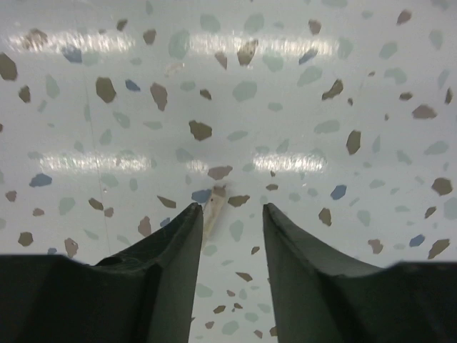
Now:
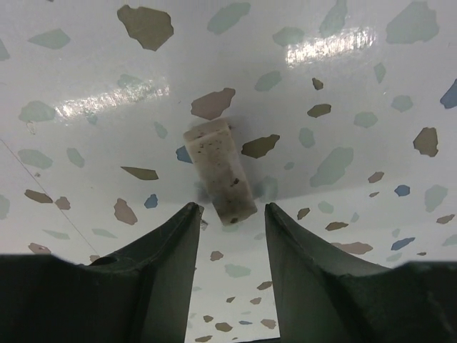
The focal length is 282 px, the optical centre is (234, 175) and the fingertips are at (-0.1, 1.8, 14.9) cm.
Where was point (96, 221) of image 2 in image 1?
[122, 230]
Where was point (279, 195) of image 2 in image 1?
[243, 234]
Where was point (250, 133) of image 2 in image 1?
[234, 192]
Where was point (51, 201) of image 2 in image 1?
[102, 208]
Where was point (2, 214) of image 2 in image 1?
[63, 211]
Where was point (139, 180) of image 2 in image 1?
[164, 206]
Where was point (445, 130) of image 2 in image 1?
[334, 211]
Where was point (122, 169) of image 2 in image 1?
[157, 197]
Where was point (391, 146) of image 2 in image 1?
[307, 215]
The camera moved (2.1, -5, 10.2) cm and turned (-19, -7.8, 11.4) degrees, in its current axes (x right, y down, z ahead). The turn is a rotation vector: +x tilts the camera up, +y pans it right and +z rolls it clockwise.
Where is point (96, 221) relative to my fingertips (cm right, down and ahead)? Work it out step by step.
Match in image 1: (122, 230)
Lens distortion: small
Corrected for the turn = (122, 230) rotated by (19, 7.8, -11.4) degrees = (169, 152)
Shift in x = 169 - 96 = 73 px
Pixels from centre = 169 - 234 = -65 px
Depth = (focal length · move right - pixels from centre · move ahead) / shift = (282 · 2.1 - (-65) · 10.2) / 73 = (592.2 - (-663)) / 73 = 1255.2 / 73 = 17.2 cm
Right of the camera ≈ -8.6 cm
Down from the camera ≈ 2.9 cm
Offset = (right, down, depth) - fingertips = (-8.6, 2.9, 17.2) - (-0.1, 1.8, 14.9) = (-8.5, 1.1, 2.3) cm
Between the fingers? no
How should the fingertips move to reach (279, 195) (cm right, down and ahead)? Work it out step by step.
Match in image 1: (243, 234)
Lens distortion: small
Corrected for the turn = (243, 234) rotated by (19, 7.8, -11.4) degrees = (284, 133)
Shift in y = 133 - 195 = -62 px
Pixels from centre = 133 - 175 = -42 px
Depth = (focal length · move down - pixels from centre · move ahead) / shift = (282 · (-5) - (-42) · 10.2) / (-62) = (-1410 - (-428.4)) / (-62) = -981.6 / (-62) = 15.8 cm
Right of the camera = (x - centre x) · depth / focal length = (279 - 234) · 15.8 / 282 = 2.5 cm
Down from the camera = (y - centre y) · depth / focal length = (195 - 175) · 15.8 / 282 = 1.1 cm
Offset = (right, down, depth) - fingertips = (2.5, 1.1, 15.8) - (-0.1, 1.8, 14.9) = (2.6, -0.7, 0.9) cm
Between the fingers? maybe
